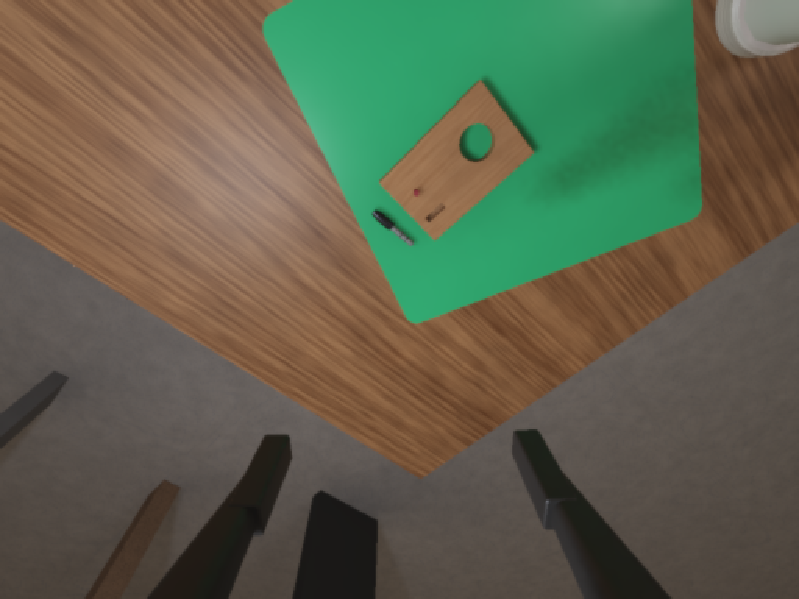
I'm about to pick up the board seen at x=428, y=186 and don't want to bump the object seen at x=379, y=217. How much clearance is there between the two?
Around 1.8 centimetres
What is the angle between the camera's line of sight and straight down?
Around 28°
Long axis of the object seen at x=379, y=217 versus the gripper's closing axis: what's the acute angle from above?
Around 42°
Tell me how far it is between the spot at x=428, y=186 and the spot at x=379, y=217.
Around 5.8 centimetres
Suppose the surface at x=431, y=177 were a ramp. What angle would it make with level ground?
Around 0°
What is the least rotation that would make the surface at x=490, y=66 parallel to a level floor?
Around 0°
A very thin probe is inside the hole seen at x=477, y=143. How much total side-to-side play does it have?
Around 3.3 centimetres
